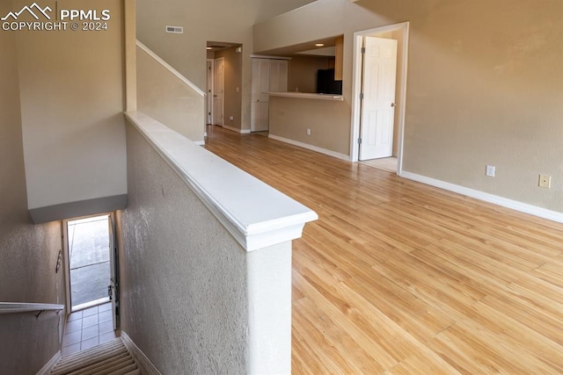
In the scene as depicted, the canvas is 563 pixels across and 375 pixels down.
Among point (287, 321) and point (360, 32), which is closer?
point (287, 321)

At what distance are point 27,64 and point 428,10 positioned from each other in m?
4.31

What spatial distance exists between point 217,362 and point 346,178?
3978 millimetres

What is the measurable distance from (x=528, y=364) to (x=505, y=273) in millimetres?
935

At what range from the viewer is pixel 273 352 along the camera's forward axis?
1026mm

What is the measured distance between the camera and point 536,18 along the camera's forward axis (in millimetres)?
3439

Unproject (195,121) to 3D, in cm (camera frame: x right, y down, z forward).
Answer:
(-162, -125, 705)

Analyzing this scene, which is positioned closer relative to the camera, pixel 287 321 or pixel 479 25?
pixel 287 321

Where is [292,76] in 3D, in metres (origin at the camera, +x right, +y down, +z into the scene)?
(0.30, -3.00, 10.12)

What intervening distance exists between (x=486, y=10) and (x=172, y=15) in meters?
6.67

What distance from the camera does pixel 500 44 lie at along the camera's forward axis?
3748 millimetres

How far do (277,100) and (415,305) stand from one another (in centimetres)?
675

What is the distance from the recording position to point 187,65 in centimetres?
866

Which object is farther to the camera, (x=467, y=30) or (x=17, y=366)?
(x=467, y=30)

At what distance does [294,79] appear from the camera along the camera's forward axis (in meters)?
10.2

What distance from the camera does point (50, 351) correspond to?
480 cm

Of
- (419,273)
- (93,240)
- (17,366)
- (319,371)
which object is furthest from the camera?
(93,240)

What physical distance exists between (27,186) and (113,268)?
112 inches

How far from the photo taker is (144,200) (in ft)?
9.03

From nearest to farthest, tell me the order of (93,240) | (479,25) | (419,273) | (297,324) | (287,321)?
(287,321), (297,324), (419,273), (479,25), (93,240)

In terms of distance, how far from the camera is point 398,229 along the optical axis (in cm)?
325

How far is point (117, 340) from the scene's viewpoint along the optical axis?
538cm

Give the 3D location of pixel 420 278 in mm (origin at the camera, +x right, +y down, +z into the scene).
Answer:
(899, 590, 2408)
